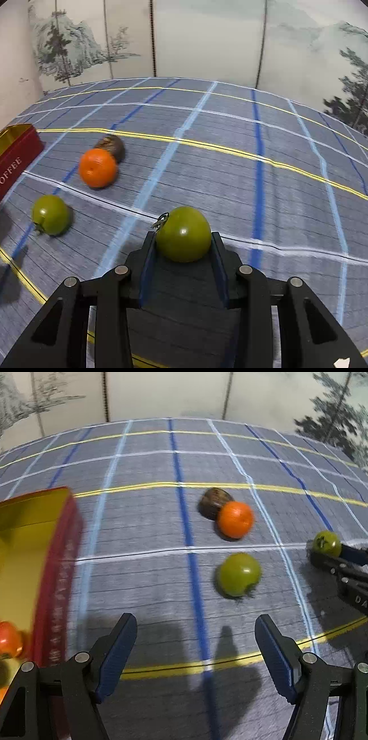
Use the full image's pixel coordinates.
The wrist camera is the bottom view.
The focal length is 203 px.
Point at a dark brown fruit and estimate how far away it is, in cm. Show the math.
Position in the image: (212, 501)
Edge pixels: (202, 515), (224, 490)
Span in the image = √((224 − 202)² + (515 − 490)²) = 33 px
Actual span ≈ 3.8 cm
Depth = focal length × actual span / span in the image = 203 × 3.8 / 33 = 23.4 cm
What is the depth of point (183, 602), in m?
0.169
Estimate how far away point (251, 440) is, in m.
0.393
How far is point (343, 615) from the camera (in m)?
0.173
